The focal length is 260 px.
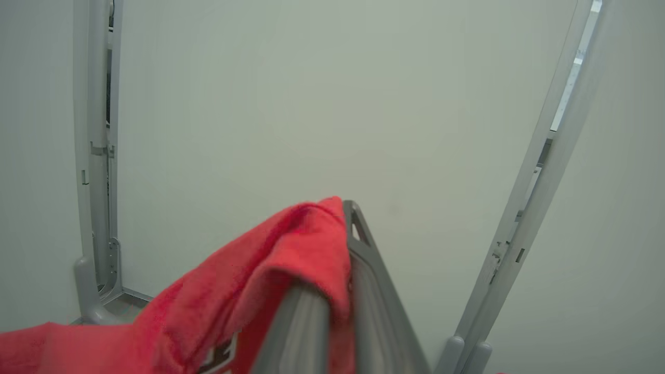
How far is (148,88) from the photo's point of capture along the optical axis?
59.8 cm

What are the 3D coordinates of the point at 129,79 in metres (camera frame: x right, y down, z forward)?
(-0.493, -0.260, 0.599)

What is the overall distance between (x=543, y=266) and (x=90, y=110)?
1089mm

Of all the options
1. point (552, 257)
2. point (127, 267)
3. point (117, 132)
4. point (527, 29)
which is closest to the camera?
point (527, 29)

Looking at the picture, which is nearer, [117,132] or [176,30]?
[176,30]

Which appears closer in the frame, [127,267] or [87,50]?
[87,50]

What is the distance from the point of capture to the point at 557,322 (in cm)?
57.6

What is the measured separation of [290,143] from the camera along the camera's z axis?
58.4cm

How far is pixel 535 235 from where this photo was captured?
1.803ft

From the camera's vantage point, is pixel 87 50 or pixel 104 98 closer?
pixel 87 50

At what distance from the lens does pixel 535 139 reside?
0.513 m

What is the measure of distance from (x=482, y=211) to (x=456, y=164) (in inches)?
4.85

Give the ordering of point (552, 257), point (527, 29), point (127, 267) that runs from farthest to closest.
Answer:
1. point (127, 267)
2. point (552, 257)
3. point (527, 29)

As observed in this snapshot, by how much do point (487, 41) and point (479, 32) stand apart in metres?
0.022

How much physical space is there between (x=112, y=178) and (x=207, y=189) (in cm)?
27.4

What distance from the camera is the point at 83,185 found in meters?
0.554

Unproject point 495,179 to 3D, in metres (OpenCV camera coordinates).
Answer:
(0.352, -0.013, 0.541)

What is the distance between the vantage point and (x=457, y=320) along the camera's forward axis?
615 millimetres

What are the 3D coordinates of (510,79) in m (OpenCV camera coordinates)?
(0.358, -0.213, 0.496)

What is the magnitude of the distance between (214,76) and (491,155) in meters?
0.630

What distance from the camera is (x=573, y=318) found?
0.567m

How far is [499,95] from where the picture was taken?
19.88 inches

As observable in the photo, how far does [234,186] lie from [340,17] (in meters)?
0.444
